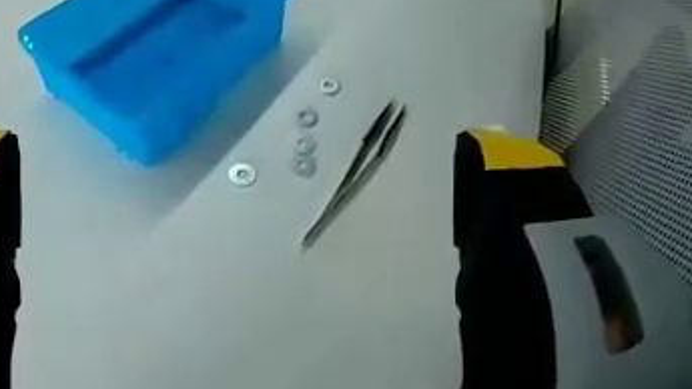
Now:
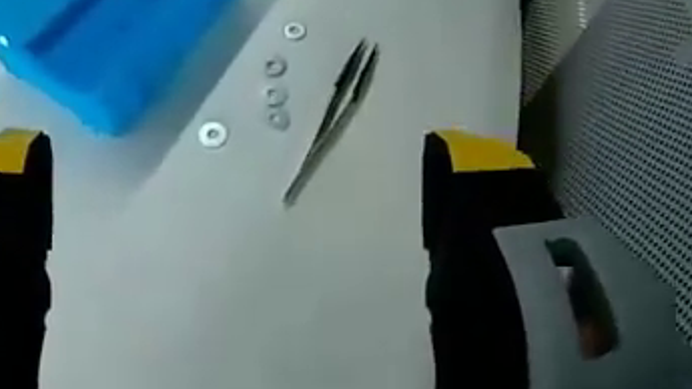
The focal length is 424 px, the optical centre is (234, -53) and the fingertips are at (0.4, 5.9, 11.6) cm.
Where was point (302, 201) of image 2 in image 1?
[321, 244]
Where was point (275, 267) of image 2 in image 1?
[289, 302]
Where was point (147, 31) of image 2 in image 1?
[195, 70]
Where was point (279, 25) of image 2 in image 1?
[315, 78]
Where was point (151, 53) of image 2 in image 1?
[192, 90]
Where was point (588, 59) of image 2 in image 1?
[604, 134]
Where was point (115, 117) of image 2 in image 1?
[150, 147]
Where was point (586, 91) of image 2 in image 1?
[598, 165]
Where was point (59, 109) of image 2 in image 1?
[94, 132]
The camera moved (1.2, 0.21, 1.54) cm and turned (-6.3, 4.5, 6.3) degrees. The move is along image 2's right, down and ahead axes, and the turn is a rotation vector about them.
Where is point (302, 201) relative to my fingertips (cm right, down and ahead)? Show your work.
Match in image 1: (321, 244)
Lens distortion: too large to triangulate
Depth ≈ 18.4 cm
Right of the camera ≈ 3.4 cm
Down from the camera ≈ 12.8 cm
Offset = (right, down, depth) − fingertips = (3.4, 12.8, 18.4) − (0.4, 5.9, 11.6) = (3.0, 6.9, 6.8) cm
Is that point where the fingertips would close? no
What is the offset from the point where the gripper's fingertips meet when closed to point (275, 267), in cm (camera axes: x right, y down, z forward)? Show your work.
Match in image 1: (289, 302)
Lens distortion: too large to triangulate
Depth ≈ 15.5 cm
Right of the camera ≈ 1.9 cm
Down from the camera ≈ 14.9 cm
Offset = (right, down, depth) − fingertips = (1.9, 14.9, 15.5) − (0.4, 5.9, 11.6) = (1.5, 9.0, 3.9) cm
Is that point where the fingertips would close? no
